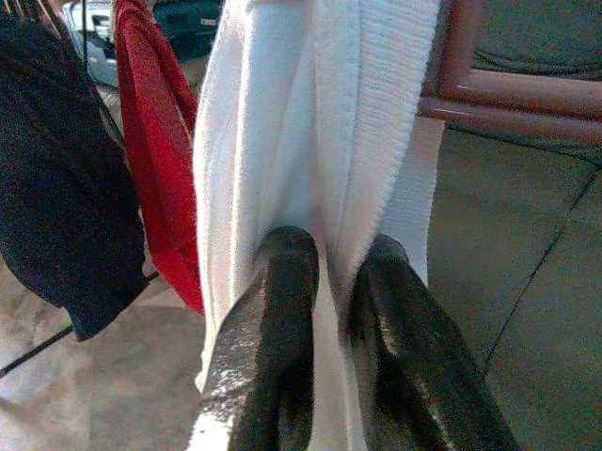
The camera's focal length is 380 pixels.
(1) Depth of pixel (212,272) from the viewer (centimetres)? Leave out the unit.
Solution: 11.5
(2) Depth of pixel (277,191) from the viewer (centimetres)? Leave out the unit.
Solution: 8.8
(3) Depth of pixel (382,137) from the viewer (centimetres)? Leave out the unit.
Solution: 7.1
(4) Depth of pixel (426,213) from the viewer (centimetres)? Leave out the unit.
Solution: 10.6
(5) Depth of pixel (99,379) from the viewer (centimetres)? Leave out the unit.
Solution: 84.7
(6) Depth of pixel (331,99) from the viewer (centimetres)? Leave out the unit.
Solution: 7.3
